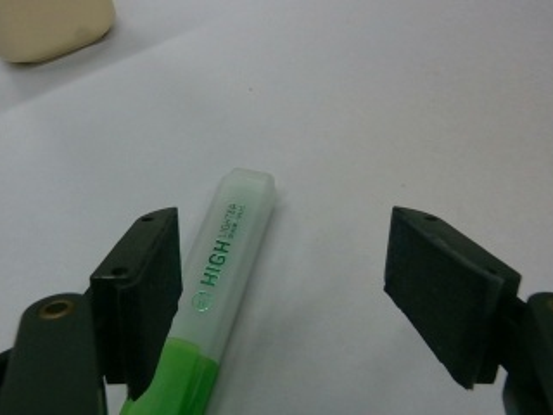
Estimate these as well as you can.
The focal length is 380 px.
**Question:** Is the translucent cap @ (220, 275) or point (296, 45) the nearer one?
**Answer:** translucent cap @ (220, 275)

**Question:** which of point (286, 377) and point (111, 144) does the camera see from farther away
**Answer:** point (111, 144)

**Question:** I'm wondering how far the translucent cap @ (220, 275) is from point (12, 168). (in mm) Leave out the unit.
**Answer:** 133

